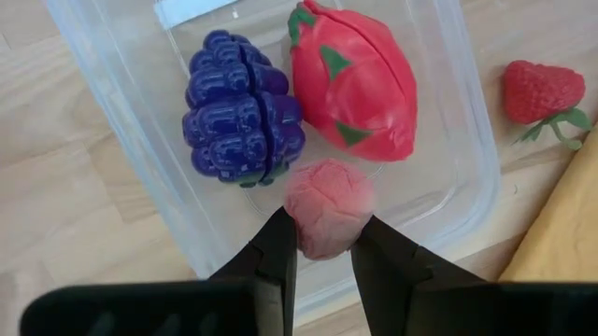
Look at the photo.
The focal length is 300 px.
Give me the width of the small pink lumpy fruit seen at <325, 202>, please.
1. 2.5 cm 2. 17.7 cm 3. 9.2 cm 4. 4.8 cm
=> 1
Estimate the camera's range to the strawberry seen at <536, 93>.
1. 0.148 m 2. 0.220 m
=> 1
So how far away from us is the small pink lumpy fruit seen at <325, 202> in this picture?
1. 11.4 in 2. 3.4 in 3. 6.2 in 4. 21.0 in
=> 2
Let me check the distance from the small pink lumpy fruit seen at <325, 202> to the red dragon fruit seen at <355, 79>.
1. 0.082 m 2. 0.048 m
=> 2
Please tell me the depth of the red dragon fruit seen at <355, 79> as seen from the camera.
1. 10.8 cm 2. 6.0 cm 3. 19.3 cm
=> 1
